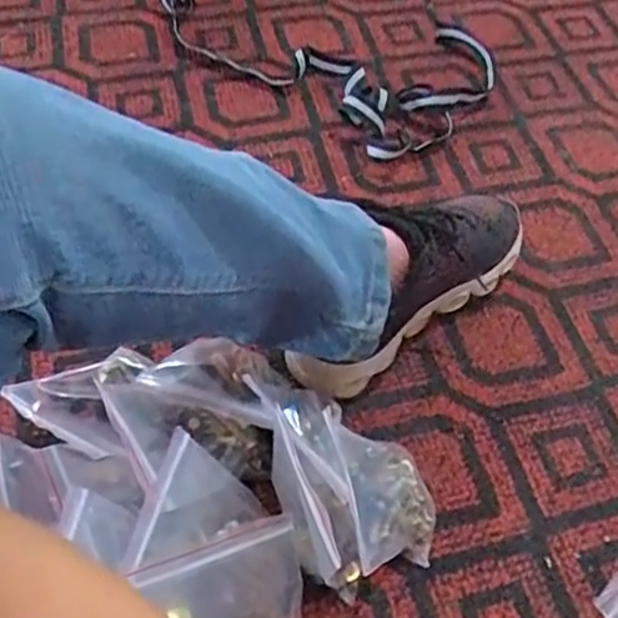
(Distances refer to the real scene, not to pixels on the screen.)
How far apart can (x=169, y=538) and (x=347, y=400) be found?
0.646ft

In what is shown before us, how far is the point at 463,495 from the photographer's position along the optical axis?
553 millimetres

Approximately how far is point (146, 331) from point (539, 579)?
0.329 m

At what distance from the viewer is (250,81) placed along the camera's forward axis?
0.812 meters

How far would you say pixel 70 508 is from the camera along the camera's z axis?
431 millimetres

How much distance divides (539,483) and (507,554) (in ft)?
0.216

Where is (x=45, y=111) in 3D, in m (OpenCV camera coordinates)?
(-0.107, -0.080, 0.300)

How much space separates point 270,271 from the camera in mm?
434

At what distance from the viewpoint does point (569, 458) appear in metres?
0.576

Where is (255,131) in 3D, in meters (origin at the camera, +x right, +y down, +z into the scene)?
(-0.056, -0.185, 0.766)

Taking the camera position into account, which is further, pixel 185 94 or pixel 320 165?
pixel 185 94

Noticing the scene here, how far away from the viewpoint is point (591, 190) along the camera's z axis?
0.756m

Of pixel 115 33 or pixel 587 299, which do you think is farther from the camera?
pixel 115 33

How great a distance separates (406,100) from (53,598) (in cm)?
63.3

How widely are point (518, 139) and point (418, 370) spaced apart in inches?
12.34

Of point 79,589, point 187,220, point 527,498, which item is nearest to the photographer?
point 79,589

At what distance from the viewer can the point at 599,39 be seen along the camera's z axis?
0.910m

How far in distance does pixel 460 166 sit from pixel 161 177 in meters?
0.463

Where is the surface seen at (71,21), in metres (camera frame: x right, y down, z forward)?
(-0.278, -0.337, 0.866)

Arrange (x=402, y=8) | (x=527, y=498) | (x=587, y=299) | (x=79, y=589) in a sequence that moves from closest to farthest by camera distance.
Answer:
(x=79, y=589) < (x=527, y=498) < (x=587, y=299) < (x=402, y=8)

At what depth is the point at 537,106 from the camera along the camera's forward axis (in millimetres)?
815

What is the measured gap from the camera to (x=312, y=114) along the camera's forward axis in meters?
0.770
